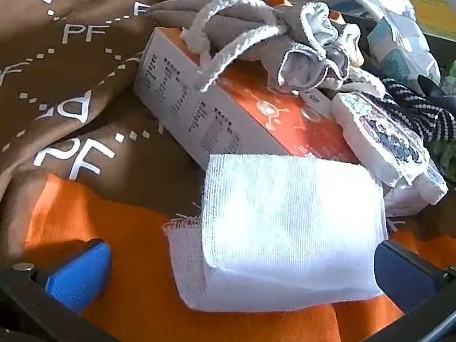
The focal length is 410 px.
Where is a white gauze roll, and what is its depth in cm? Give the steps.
Location: (287, 234)
Edges: (275, 311), (278, 155)
Span in the image = sqrt((278 - 275)^2 + (311 - 155)^2) = 156 px
Real span ≈ 6.2 cm
Depth = focal length * real span / span in the image = 410 * 6.2 / 156 = 16.3 cm
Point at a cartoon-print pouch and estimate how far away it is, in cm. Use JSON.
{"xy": [380, 136], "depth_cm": 19.8}
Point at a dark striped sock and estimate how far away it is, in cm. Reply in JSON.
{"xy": [429, 108], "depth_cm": 22.6}
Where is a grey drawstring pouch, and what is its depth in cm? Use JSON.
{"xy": [254, 27], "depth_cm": 16.3}
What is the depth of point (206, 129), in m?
0.204
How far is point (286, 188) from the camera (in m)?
0.162
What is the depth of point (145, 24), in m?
0.295
